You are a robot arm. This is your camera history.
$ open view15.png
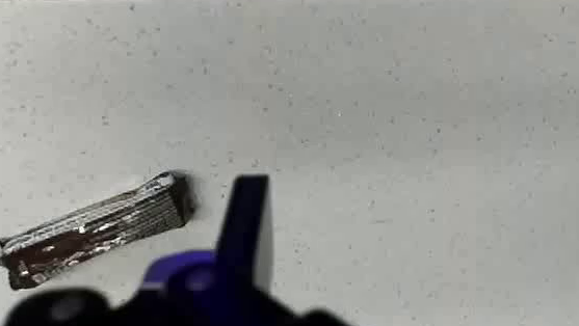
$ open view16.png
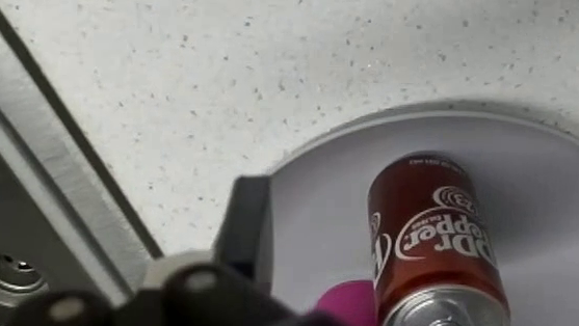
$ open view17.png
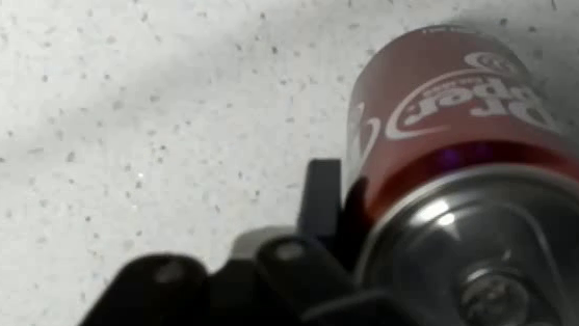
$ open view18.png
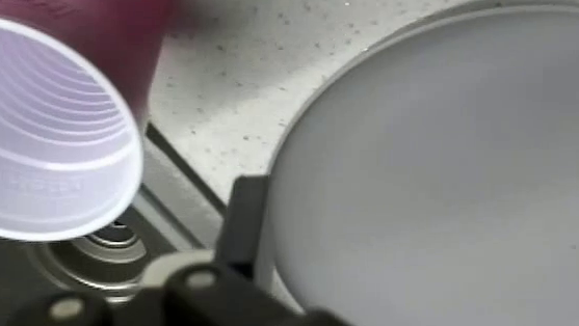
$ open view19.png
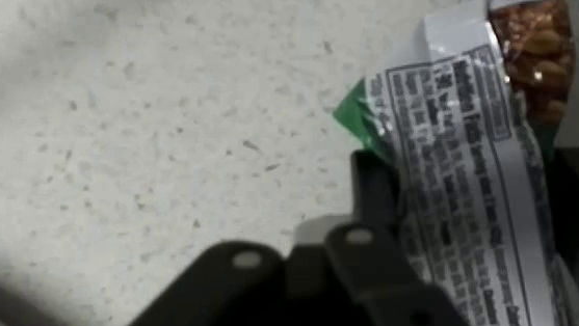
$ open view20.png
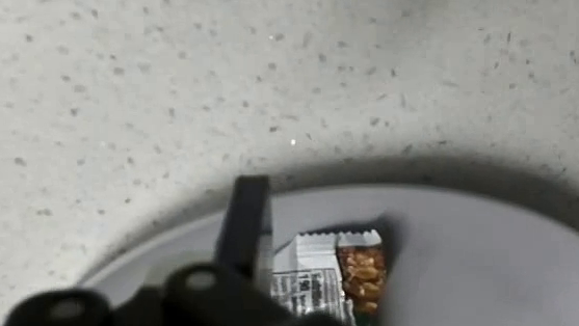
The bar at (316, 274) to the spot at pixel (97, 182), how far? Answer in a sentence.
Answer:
In the real scene, the bar at (316, 274) and the spot at pixel (97, 182) are separated by 3.1 inches, point to point.
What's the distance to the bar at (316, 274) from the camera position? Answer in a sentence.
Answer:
The estimated depth of the bar at (316, 274) from the camera is 10.2 inches.
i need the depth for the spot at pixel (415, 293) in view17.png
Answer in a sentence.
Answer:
Relative to the camera, the spot at pixel (415, 293) in view17.png sits at a depth of 5.5 inches.
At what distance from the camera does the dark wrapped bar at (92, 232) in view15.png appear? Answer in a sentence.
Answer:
Seen from the camera, the dark wrapped bar at (92, 232) in view15.png lies at a depth of 19.0 inches.
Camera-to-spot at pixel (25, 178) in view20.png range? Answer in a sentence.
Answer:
The range from the camera to the spot at pixel (25, 178) in view20.png is 9.7 inches.
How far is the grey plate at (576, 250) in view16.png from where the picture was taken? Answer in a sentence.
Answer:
The grey plate at (576, 250) in view16.png lies at roughly 16.6 inches from the camera.
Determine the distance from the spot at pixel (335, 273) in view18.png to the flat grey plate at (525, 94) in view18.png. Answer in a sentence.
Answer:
The segment joining the spot at pixel (335, 273) in view18.png and the flat grey plate at (525, 94) in view18.png has a length of 6.2 inches.
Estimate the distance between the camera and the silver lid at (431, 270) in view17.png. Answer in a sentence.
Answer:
Looking through the camera, the silver lid at (431, 270) in view17.png is about 5.5 inches away.
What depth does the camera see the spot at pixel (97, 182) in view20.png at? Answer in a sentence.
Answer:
From where the picture was taken, the spot at pixel (97, 182) in view20.png is about 9.8 inches away.
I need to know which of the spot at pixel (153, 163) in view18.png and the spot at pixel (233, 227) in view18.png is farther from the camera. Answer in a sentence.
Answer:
Looking at the spot at pixel (153, 163) in view18.png and the spot at pixel (233, 227) in view18.png, the one further back is the spot at pixel (153, 163) in view18.png.
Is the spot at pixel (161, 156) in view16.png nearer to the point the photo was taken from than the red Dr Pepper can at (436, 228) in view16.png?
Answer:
no
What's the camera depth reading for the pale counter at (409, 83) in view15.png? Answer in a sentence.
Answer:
The pale counter at (409, 83) in view15.png appears at a camera distance of 19.9 inches.
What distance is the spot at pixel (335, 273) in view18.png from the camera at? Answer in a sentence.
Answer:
The distance between the camera and the spot at pixel (335, 273) in view18.png comes out to 17.4 inches.
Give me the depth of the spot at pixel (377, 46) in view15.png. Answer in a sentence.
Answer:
The picture puts the spot at pixel (377, 46) in view15.png at a depth of 19.4 inches.
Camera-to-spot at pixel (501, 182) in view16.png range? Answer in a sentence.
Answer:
The spot at pixel (501, 182) in view16.png lies at roughly 15.7 inches from the camera.
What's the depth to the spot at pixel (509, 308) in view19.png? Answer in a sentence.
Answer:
The camera sees the spot at pixel (509, 308) in view19.png at a depth of 6.3 inches.
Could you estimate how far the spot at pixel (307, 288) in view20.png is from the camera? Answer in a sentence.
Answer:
The range from the camera to the spot at pixel (307, 288) in view20.png is 10.3 inches.
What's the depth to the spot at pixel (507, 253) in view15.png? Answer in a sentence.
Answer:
The spot at pixel (507, 253) in view15.png has a depth from the camera of 22.4 inches.
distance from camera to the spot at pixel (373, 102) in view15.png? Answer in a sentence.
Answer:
The spot at pixel (373, 102) in view15.png is at a depth of 20.0 inches.
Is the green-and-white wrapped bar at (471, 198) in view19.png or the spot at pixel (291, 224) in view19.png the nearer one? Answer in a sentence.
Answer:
Comparing how far the green-and-white wrapped bar at (471, 198) in view19.png and the spot at pixel (291, 224) in view19.png are from the camera, the nearer is the green-and-white wrapped bar at (471, 198) in view19.png.
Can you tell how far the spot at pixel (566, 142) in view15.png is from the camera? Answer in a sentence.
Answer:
The picture puts the spot at pixel (566, 142) in view15.png at a depth of 21.3 inches.
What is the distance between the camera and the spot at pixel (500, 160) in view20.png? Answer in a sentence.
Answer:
The camera sees the spot at pixel (500, 160) in view20.png at a depth of 9.9 inches.
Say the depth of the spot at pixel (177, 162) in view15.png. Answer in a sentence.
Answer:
The spot at pixel (177, 162) in view15.png is at a depth of 19.8 inches.
